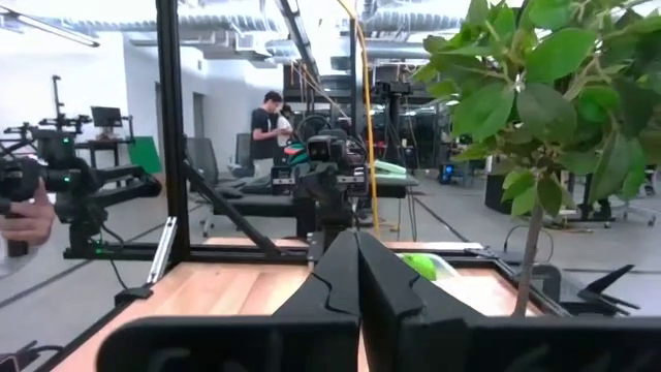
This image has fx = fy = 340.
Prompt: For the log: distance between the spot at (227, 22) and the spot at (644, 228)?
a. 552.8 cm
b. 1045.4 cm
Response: a. 552.8 cm

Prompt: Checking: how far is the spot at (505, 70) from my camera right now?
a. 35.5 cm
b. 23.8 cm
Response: b. 23.8 cm

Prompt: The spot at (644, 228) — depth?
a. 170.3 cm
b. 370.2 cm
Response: b. 370.2 cm

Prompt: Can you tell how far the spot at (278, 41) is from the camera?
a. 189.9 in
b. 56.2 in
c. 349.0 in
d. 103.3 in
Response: a. 189.9 in

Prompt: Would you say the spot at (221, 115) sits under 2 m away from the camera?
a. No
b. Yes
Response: a. No

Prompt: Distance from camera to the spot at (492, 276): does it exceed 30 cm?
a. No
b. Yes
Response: b. Yes

